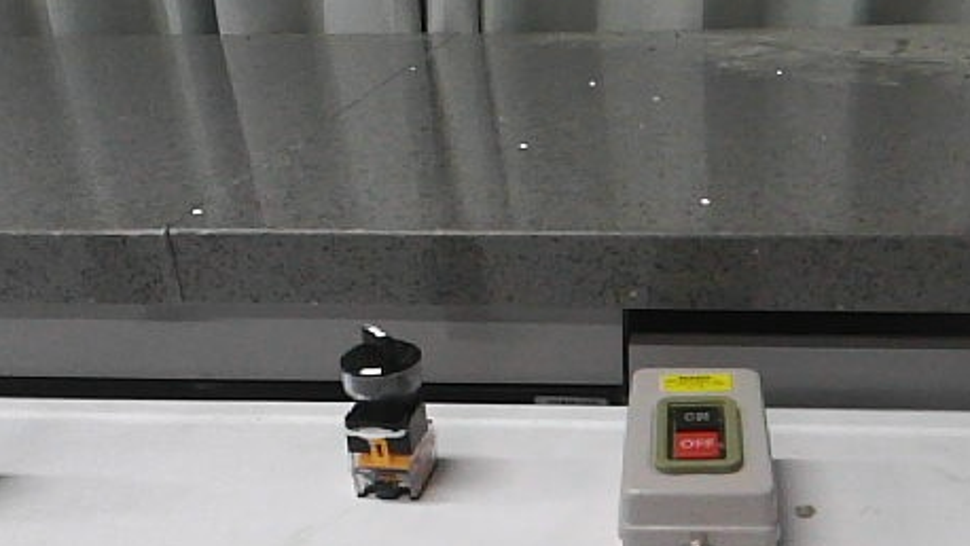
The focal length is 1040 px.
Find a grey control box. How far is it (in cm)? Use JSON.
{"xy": [697, 481], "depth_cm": 38.1}
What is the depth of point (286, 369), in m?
0.554
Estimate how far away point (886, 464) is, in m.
0.479
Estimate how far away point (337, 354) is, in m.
0.546
